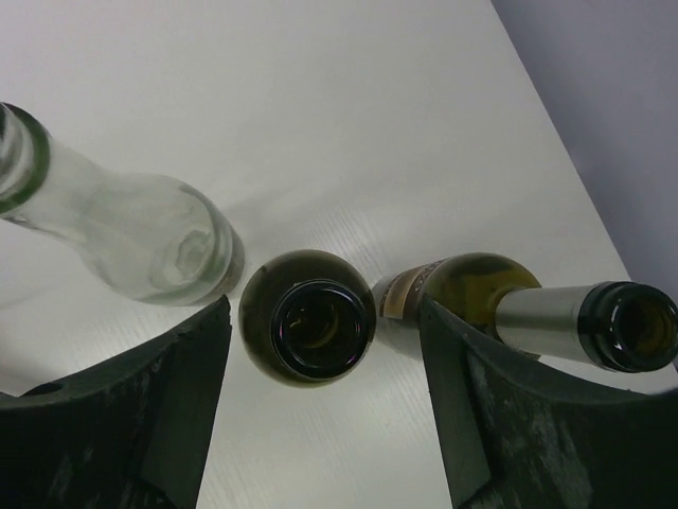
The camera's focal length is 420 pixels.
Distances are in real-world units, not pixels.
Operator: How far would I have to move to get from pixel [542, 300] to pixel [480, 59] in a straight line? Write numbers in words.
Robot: Three hundred ninety millimetres
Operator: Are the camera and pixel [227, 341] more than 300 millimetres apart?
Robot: No
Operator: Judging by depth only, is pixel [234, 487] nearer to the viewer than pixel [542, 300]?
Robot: No
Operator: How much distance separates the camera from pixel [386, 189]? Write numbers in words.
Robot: Four hundred twenty-seven millimetres
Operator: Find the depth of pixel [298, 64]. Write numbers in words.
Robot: Four hundred thirty-four millimetres
